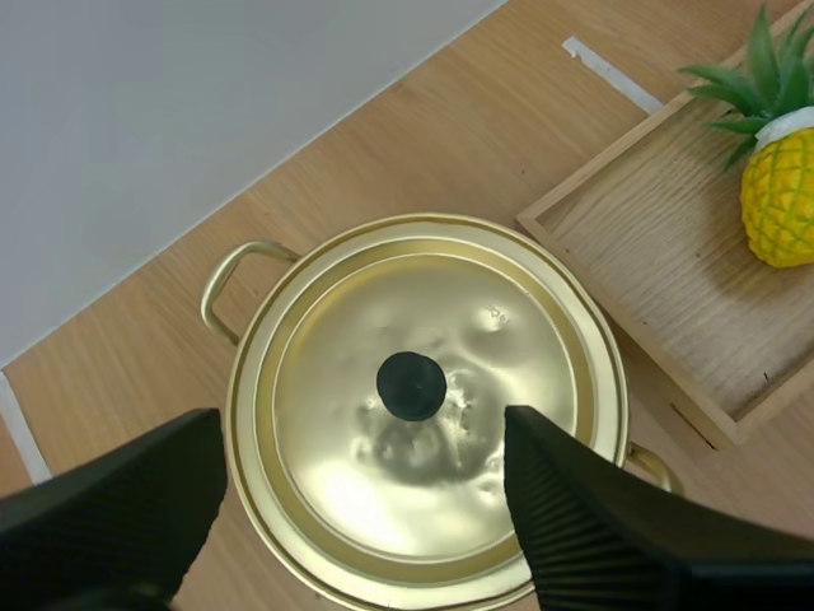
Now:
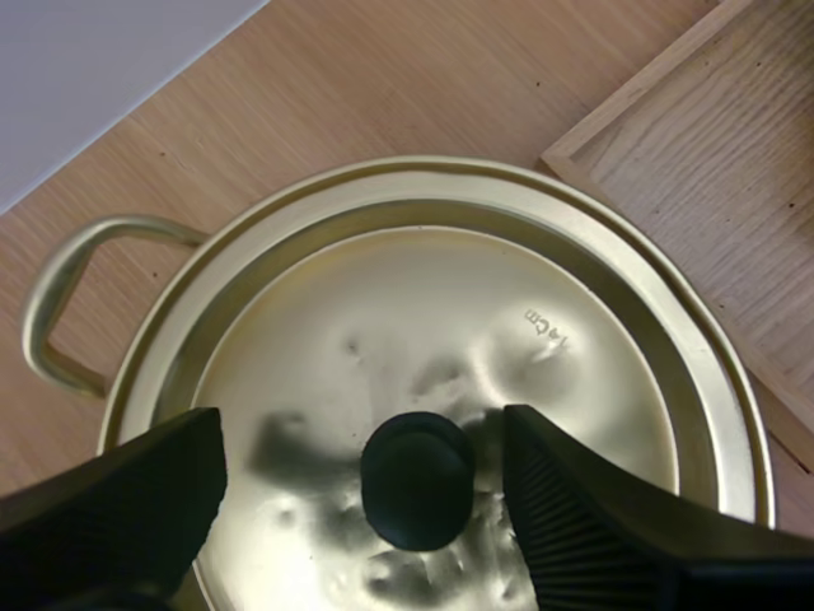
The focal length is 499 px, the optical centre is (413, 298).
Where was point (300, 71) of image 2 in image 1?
[361, 162]
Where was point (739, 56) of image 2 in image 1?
[662, 154]
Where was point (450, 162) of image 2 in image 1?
[444, 217]
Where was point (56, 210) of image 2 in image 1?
[196, 249]
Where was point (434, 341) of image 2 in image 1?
[429, 319]
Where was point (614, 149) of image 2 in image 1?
[572, 215]
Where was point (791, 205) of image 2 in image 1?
[698, 255]
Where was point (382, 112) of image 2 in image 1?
[414, 189]
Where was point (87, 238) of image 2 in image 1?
[239, 252]
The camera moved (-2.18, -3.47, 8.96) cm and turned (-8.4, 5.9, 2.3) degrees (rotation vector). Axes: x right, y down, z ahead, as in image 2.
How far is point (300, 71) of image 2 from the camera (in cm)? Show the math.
In image 1: (361, 162)
Lens distortion: small
Corrected for the turn = (361, 162) rotated by (8.4, -5.9, -2.3) degrees = (297, 80)
Parallax in y = 80 - 71 = 9 px, too small to triangulate
Estimated depth: about 22.8 cm
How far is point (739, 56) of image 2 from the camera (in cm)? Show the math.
In image 1: (662, 154)
Lens distortion: small
Corrected for the turn = (662, 154) rotated by (8.4, -5.9, -2.3) degrees = (605, 70)
Parallax in x = 605 - 739 = -134 px
Pixels from centre = 605 - 413 = 192 px
Depth = (focal length * move right - pixels from centre * move ahead) / parallax = (499 * (-2.18) - 192 * 8.96) / (-134) = (-1087.82 - 1720.32) / (-134) = -2808.14 / (-134) = 21.0 cm
